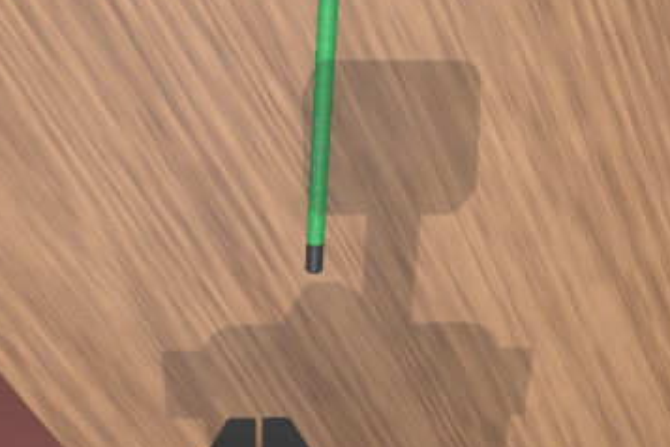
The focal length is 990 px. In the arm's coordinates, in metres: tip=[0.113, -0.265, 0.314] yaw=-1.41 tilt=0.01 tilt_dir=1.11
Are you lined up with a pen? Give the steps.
Pen: pixel (323, 96)
Spot straight below the gripper: (259, 25)
Error right in the picture ≈ 0.024 m
Error up in the picture ≈ -0.024 m
Picture right, in the arm's axes = (cos(yaw), sin(yaw)) = (cos(-1.41), sin(-1.41)) = (0.160, -0.987)
Picture up, in the arm's axes = (-sin(yaw), cos(yaw)) = (0.987, 0.160)
Move = error right × picture right + error up × picture up = 0.024 × (0.160, -0.987) + (-0.024) × (0.987, 0.160) = (-0.020, -0.028) m
New position = tip + move = (0.113, -0.265) + (-0.020, -0.028) = (0.093, -0.293) m
Distance to move = √((-0.020)² + (-0.028)²) = 0.034 m
Lined up (within 0.02 m)? 0.034 ≥ 0.02, so no
